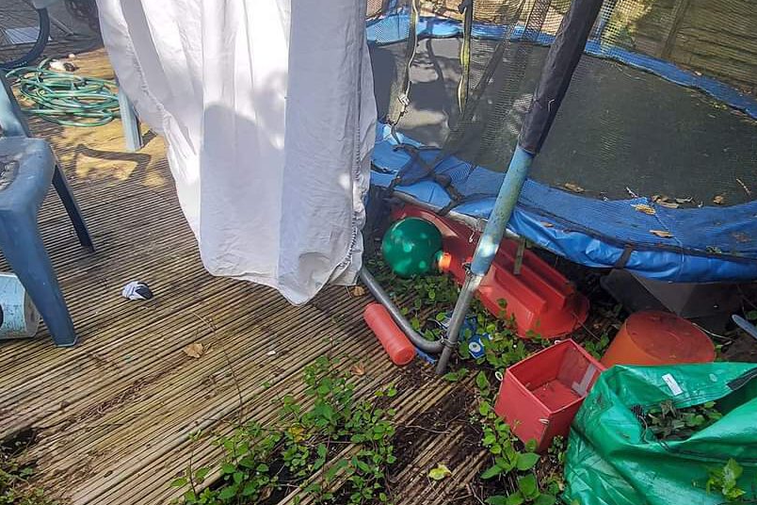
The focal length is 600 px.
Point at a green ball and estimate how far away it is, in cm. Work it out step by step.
Location: (412, 247)
Edges: (406, 275), (417, 217)
Apparent size = sqrt((417 - 406)**2 + (275 - 217)**2) = 59 px
Actual size ~ 19.1 cm
Depth = focal length * actual size / apparent size = 600 * 19.1 / 59 = 194.2 cm
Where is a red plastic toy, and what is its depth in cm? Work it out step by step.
Location: (510, 286)
Edges: (400, 207), (579, 325)
Apparent size = sqrt((579 - 400)**2 + (325 - 207)**2) = 214 px
Actual size ~ 65.0 cm
Depth = focal length * actual size / apparent size = 600 * 65.0 / 214 = 182.2 cm
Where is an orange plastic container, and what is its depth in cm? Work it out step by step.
Location: (658, 342)
Edges: (608, 346), (711, 342)
Apparent size = sqrt((711 - 608)**2 + (346 - 342)**2) = 103 px
Actual size ~ 27.2 cm
Depth = focal length * actual size / apparent size = 600 * 27.2 / 103 = 158.4 cm
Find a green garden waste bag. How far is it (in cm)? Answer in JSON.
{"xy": [682, 465], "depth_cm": 117.4}
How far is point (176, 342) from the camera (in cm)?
164.8
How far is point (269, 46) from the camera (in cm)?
153.6
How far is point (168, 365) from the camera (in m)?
1.584
